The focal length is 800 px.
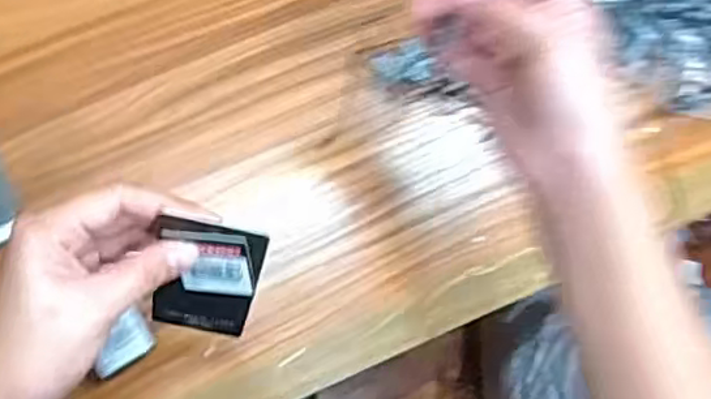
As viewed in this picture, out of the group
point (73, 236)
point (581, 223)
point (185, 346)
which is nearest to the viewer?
point (73, 236)

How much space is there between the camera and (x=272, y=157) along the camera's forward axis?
0.558 meters

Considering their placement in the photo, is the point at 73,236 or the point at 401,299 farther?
the point at 401,299

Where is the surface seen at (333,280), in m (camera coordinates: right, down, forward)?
(-0.017, 0.057, 0.549)

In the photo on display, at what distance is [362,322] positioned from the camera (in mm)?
546

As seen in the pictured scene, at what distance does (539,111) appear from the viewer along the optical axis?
1.259 feet

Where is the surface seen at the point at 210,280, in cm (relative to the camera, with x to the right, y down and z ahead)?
(-7.0, 3.9, 37.6)

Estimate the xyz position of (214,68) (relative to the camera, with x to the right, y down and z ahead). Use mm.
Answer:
(-102, -93, 566)

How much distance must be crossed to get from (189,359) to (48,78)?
0.211 metres

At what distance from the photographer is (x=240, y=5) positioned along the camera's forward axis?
0.586 meters

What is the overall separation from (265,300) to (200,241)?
190mm

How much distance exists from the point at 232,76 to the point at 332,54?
2.87 inches

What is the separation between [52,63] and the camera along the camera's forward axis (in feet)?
1.740

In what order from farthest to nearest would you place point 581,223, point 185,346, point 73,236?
point 185,346 → point 581,223 → point 73,236

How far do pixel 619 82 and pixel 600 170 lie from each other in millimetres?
278

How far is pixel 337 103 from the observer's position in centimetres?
57.2

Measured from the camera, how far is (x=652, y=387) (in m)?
0.369

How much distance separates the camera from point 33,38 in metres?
0.535

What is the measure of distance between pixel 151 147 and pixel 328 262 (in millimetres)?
145

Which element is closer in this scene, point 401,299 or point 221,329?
point 221,329

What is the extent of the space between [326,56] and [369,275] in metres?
0.160

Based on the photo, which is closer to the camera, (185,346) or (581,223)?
(581,223)

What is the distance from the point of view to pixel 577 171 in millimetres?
380
